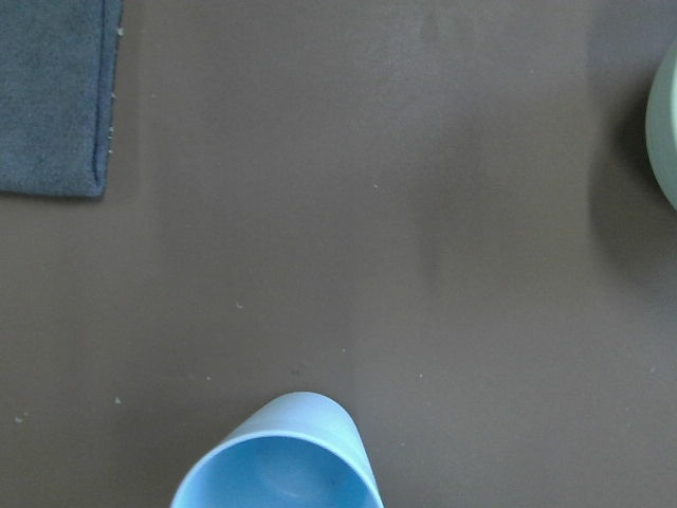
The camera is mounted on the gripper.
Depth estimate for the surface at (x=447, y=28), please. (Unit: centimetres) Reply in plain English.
Its depth is about 24.4 cm.
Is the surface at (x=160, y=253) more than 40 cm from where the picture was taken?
no
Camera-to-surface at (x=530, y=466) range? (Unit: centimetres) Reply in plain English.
24.3 cm or so.
